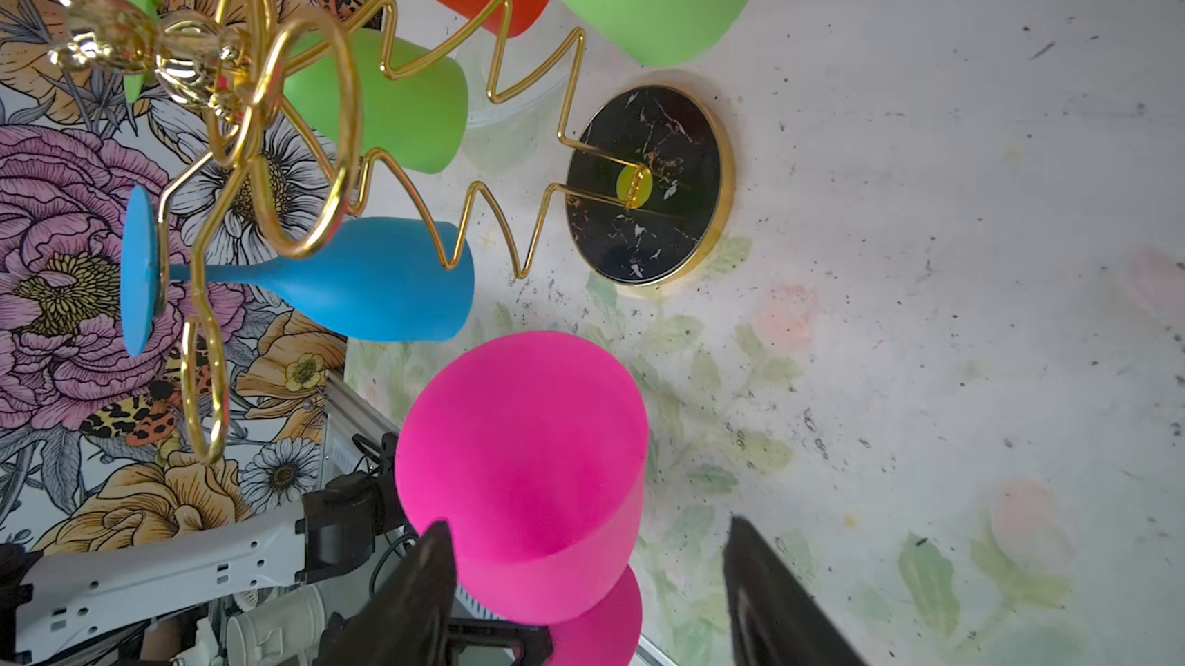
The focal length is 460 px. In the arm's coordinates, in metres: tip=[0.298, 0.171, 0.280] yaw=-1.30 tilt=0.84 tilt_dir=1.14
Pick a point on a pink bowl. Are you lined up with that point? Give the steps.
Pink bowl: pixel (525, 430)
Spot straight below the gripper: (851, 374)
Gap right in the image ≈ -0.054 m
Gap up in the image ≈ 0.006 m (as if seen from straight overhead; perspective puts the point's pixel below the landing spot)
Image right, in the arm's axes = (cos(yaw), sin(yaw)) = (cos(-1.30), sin(-1.30)) = (0.267, -0.964)
Image up, in the arm's axes = (-sin(yaw), cos(yaw)) = (0.964, 0.267)
Move = gap right · image right + gap up · image up = -0.054 · (0.267, -0.964) + 0.006 · (0.964, 0.267) = (-0.009, 0.054) m
Goal = tip + move = (0.298, 0.171) + (-0.009, 0.054) = (0.289, 0.225) m
Length of the move = √((-0.009)² + 0.054²) = 0.055 m
Lined up (within 0.02 m)? 0.055 ≥ 0.02, so no
